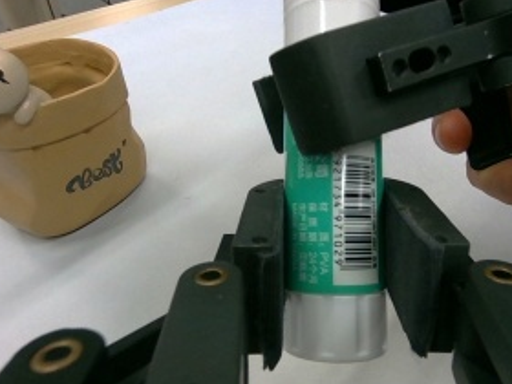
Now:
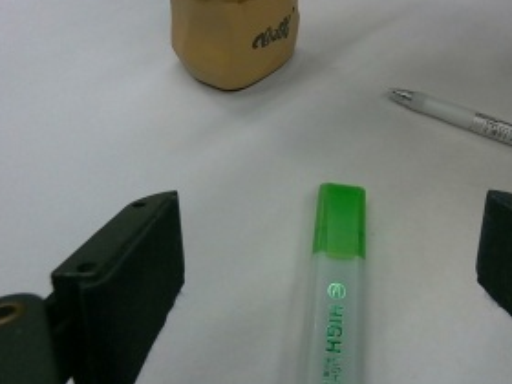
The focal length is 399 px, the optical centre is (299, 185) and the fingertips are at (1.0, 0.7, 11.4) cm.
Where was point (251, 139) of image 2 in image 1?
[62, 303]
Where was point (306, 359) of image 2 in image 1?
out of view
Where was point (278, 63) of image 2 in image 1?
[116, 199]
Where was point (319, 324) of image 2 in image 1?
out of view
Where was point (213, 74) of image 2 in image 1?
[23, 223]
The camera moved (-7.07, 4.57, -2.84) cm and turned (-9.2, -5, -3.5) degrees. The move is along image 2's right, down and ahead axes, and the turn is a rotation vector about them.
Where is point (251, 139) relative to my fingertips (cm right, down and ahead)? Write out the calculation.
Same point in image 1: (62, 303)
Lens distortion: small
Corrected for the turn = (62, 303) rotated by (9.2, 5, 3.5) degrees = (109, 220)
Shift in x = 109 − 251 = -142 px
Pixels from centre = 109 − 299 = -190 px
Depth = (focal length × move right − pixels from centre × move ahead) / shift = (399 × (-7.07) − (-190) × (-2.84)) / (-142) = (-2820.93 − 539.6) / (-142) = -3360.53 / (-142) = 23.7 cm
Right of the camera = (x − centre x) × depth / focal length = (251 − 299) × 23.7 / 399 = -2.9 cm
Down from the camera = (y − centre y) × depth / focal length = (139 − 185) × 23.7 / 399 = -2.7 cm
From the fingertips = (right, down, depth) − fingertips = (-2.9, -2.7, 23.7) − (1.0, 0.7, 11.4) = (-3.9, -3.4, 12.3) cm
Between the fingers? no
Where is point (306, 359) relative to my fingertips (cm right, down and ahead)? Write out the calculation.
Same point in image 1: out of view, so can't triangulate
Depth by eye ≈ 15.4 cm
Right of the camera = (x − centre x) × depth / focal length = (306 − 299) × 15.4 / 399 = 0.3 cm
Down from the camera = (y − centre y) × depth / focal length = (359 − 185) × 15.4 / 399 = 6.7 cm
From the fingertips = (right, down, depth) − fingertips = (0.3, 6.7, 15.4) − (1.0, 0.7, 11.4) = (-0.7, 6.0, 4.0) cm
Between the fingers? no
